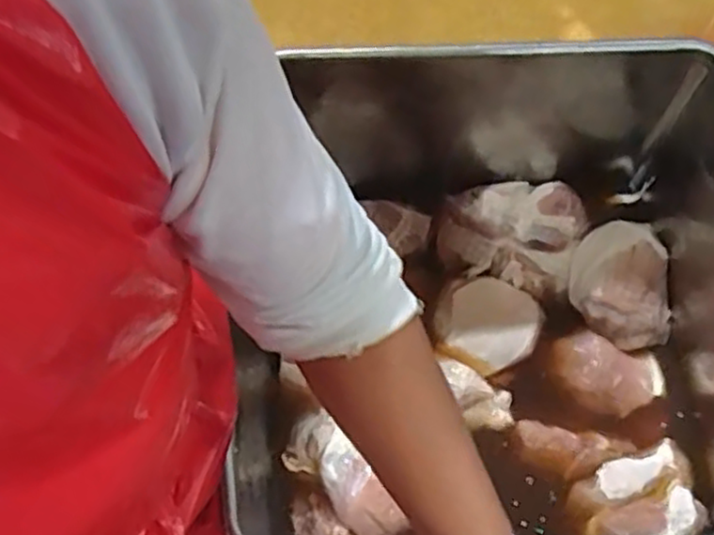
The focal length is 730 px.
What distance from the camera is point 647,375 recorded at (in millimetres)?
1132

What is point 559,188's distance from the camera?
1210mm

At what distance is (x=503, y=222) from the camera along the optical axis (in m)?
1.209

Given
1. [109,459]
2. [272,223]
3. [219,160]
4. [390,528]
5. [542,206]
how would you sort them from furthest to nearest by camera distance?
[542,206] → [390,528] → [109,459] → [272,223] → [219,160]

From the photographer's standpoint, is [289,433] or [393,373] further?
[289,433]

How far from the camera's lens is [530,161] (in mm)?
1242

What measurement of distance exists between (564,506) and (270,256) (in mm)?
871

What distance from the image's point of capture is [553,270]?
1.182 metres

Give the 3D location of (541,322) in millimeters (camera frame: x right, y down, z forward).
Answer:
(304, 91, 1181)

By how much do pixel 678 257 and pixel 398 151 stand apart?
51.2 centimetres

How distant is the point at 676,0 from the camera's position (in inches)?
69.28

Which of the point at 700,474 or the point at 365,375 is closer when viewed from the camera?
the point at 365,375

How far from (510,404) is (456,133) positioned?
465mm

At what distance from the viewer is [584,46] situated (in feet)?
3.137

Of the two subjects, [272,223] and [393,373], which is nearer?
[272,223]

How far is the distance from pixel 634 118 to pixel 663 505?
655 millimetres

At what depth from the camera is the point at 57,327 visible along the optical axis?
27.0 centimetres

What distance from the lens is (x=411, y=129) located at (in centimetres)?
127.5

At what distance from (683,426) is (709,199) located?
0.386 meters

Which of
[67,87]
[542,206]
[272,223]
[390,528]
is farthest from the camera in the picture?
[542,206]

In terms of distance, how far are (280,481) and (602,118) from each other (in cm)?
77.0

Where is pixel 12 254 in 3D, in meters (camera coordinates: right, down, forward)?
(-0.112, -0.004, 0.244)

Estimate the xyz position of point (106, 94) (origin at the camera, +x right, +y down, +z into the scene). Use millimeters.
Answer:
(-84, -59, 250)
